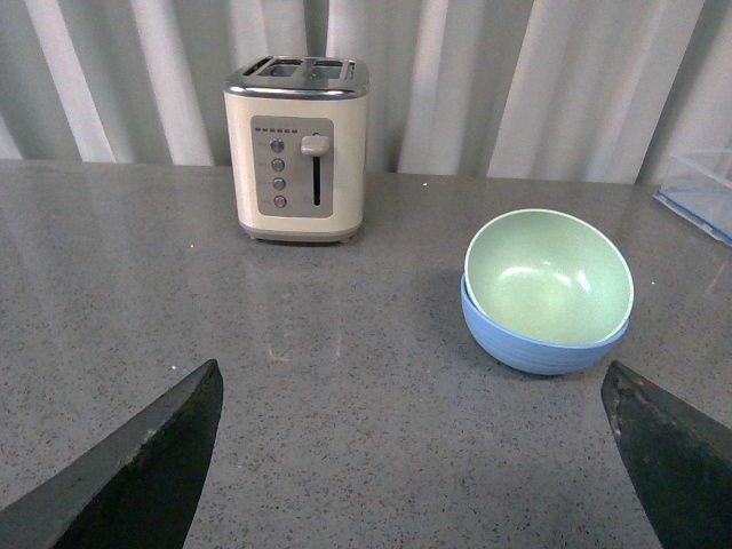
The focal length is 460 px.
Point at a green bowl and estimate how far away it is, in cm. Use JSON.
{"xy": [547, 277], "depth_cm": 42.9}
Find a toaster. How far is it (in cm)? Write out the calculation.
Location: (295, 109)
Edge pixels: (230, 146), (365, 151)
Size in pixels = √((365 − 230)² + (151 − 146)²) = 135 px
Real size ≈ 14.3 cm
Depth = focal length × real size ÷ size in pixels = 460 × 14.3 ÷ 135 = 48.7 cm
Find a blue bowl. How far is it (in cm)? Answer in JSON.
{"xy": [530, 355], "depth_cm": 33.8}
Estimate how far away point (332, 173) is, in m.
0.484
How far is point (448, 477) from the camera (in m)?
0.292
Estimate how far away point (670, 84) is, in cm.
70.2
